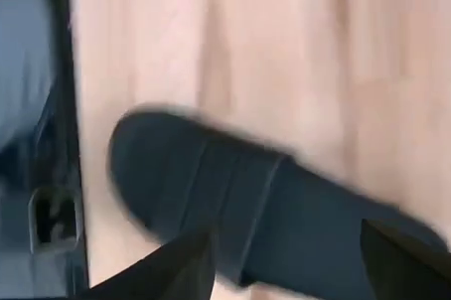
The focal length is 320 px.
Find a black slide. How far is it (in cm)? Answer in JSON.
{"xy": [200, 179], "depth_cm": 19.8}
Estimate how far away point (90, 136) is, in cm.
26.9
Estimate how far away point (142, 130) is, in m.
0.224
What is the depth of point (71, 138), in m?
0.271
